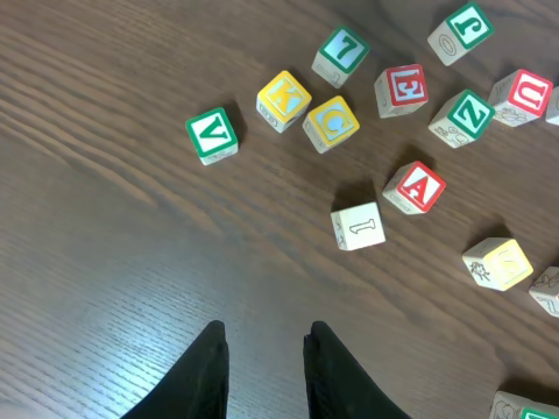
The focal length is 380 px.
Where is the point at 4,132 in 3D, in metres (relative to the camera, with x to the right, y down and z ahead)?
(-0.218, -0.061, 0.288)

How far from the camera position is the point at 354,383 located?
0.067 meters

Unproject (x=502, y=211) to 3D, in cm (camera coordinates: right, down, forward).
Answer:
(18.7, 0.2, 32.3)

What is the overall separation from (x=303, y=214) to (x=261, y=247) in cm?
4.3

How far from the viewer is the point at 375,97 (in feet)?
1.045

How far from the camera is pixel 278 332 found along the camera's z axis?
300 mm

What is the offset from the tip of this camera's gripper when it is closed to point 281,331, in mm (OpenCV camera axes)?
(6, 63, 205)

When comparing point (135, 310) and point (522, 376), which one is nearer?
point (135, 310)

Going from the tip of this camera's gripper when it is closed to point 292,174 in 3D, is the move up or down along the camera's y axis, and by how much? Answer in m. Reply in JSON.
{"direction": "up", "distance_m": 0.063}

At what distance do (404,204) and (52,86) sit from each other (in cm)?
29.4

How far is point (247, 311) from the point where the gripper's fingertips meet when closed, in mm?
210

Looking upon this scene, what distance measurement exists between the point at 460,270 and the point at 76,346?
1.028ft

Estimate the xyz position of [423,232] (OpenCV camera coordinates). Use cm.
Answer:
(11.8, 1.9, 31.6)

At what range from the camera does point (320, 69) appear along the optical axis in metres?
0.306

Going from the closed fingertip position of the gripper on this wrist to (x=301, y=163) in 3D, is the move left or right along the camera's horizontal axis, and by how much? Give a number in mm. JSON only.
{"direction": "right", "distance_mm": 22}

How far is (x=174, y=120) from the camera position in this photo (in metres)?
0.302

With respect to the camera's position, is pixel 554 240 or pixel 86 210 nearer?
pixel 86 210

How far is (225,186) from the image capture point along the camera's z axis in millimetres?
302

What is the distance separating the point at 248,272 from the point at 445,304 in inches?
6.42

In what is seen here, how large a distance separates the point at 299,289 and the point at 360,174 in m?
0.106

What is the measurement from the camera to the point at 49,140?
291 mm

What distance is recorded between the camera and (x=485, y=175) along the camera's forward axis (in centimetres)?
32.4

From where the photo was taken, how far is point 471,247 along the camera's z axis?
31.9cm

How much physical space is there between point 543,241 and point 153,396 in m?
0.359

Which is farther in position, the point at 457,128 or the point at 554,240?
the point at 554,240
